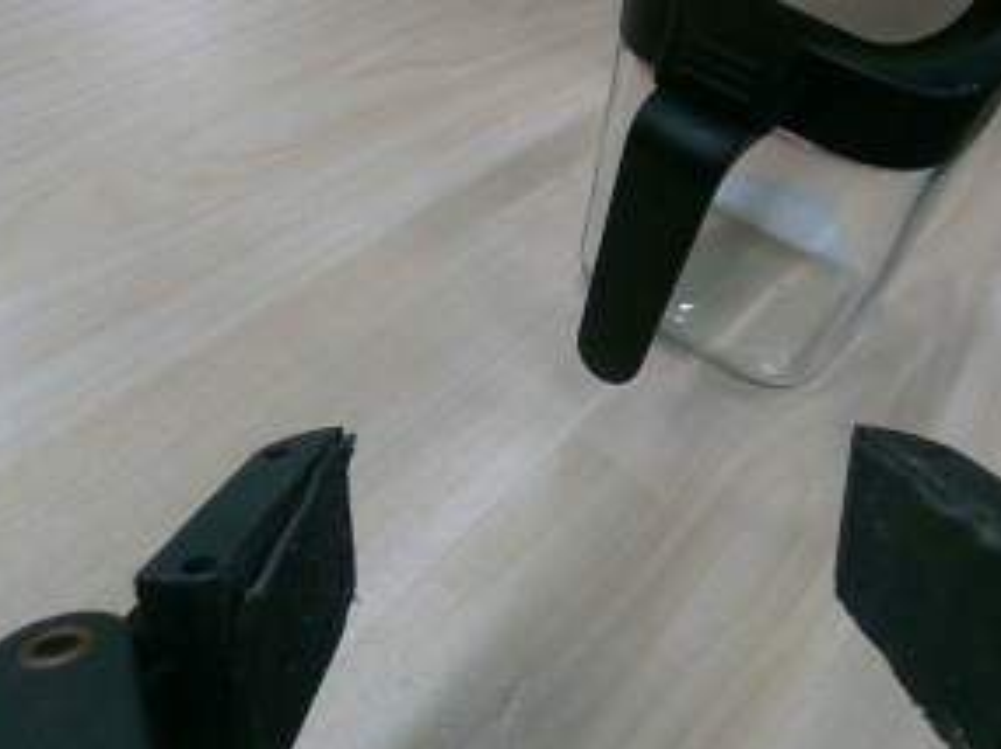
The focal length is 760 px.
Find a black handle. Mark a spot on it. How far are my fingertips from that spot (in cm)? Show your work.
Where the fingertips would meet: pixel (604, 471), depth ≈ 11.4 cm
Black handle: pixel (684, 148), depth ≈ 12.7 cm
Forward = object depth − fingertip depth = 12.7 − 11.4 = 1.3 cm
Right of the fingertips ≈ 1.5 cm
Down from the fingertips ≈ -5.3 cm
Total distance = √(forward² + right² + down²) = √(1.3² + 1.5² + (-5.3)²) = 5.7 cm
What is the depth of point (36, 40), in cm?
25.4
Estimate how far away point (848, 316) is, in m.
0.17
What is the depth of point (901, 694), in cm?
14.9
